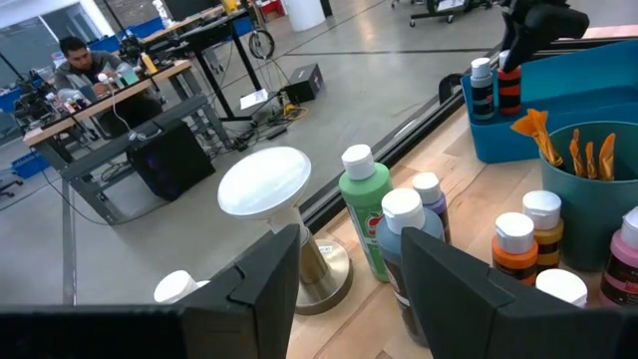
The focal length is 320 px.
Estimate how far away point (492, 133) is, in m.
0.431
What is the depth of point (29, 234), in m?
2.928
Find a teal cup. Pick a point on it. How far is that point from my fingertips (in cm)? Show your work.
Where the fingertips would meet: at (351, 239), depth ≈ 11.0 cm
Teal cup: at (596, 199), depth ≈ 24.4 cm
Forward = object depth - fingertip depth = 24.4 - 11.0 = 13.4 cm
Right of the fingertips ≈ 20.0 cm
Down from the fingertips ≈ -0.6 cm
Total distance = √(forward² + right² + down²) = √(13.4² + 20.0² + (-0.6)²) = 24.1 cm
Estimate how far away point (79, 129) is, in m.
2.414
